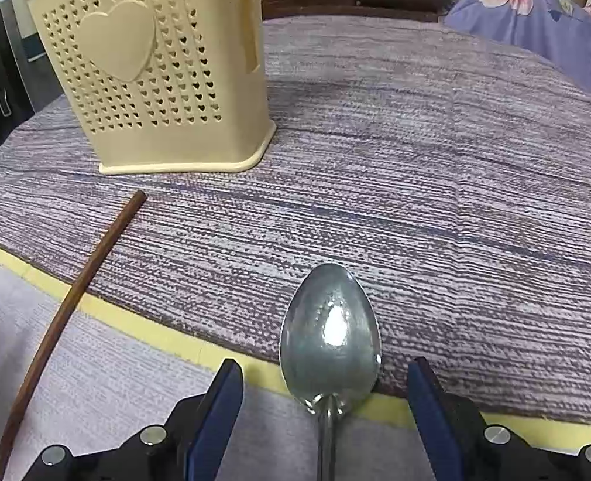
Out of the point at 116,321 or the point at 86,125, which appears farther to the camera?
the point at 86,125

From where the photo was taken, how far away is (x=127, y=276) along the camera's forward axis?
17.2 cm

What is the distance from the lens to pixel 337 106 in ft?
0.877

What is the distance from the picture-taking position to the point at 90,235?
0.198 m

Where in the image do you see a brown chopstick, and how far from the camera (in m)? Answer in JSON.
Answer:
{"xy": [90, 269], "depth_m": 0.174}

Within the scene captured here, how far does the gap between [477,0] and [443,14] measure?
7.9cm

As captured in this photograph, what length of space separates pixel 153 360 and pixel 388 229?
12.5 cm

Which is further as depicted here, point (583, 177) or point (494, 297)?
point (583, 177)

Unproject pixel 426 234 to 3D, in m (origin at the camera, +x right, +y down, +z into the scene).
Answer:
(0.064, -0.004, 0.168)

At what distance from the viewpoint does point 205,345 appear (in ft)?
0.462

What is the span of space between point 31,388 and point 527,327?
0.753ft

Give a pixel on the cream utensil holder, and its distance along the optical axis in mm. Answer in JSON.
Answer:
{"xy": [161, 54], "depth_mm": 169}

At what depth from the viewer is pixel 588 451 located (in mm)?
50

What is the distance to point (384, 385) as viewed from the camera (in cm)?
12.0

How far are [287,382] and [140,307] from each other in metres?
0.083

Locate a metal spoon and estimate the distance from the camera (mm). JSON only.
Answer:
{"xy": [328, 345], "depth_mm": 117}

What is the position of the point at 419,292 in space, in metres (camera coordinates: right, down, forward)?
(0.053, 0.021, 0.146)

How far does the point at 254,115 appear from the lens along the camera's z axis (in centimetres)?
21.2

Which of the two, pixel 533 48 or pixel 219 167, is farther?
pixel 533 48

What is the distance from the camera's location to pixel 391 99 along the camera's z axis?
0.269 m
